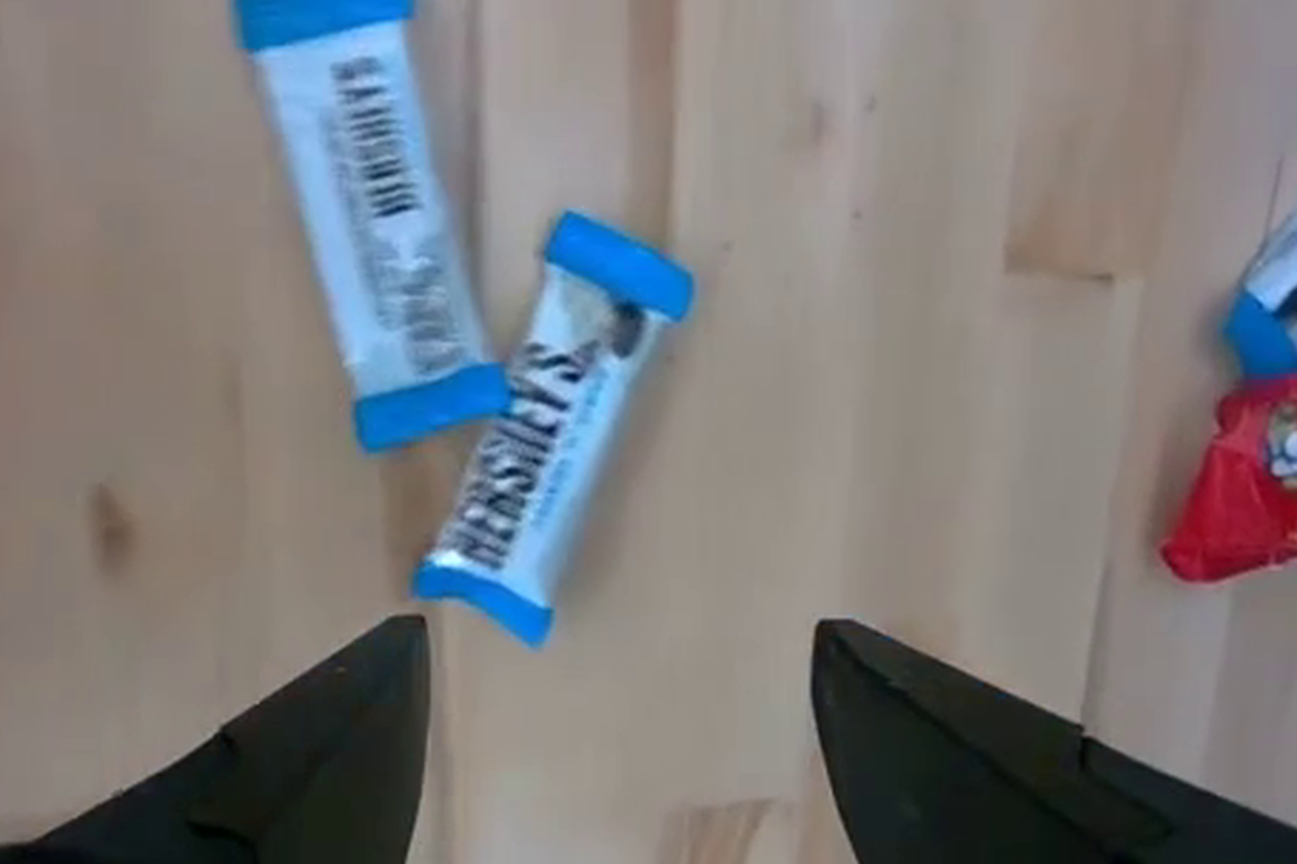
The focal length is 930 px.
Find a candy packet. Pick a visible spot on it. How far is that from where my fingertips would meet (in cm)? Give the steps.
Where the fingertips would meet: at (627, 658), depth ≈ 11.0 cm
Candy packet: at (320, 21), depth ≈ 17.9 cm
Ahead = object depth - fingertip depth = 17.9 - 11.0 = 6.9 cm
Right of the fingertips ≈ -5.3 cm
Down from the fingertips ≈ -11.2 cm
Distance = sqrt(ahead^2 + right^2 + down^2) = sqrt(6.9^2 + (-5.3)^2 + (-11.2)^2) = 14.2 cm
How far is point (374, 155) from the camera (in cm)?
18.6
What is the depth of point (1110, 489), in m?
0.25
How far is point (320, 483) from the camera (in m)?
0.21
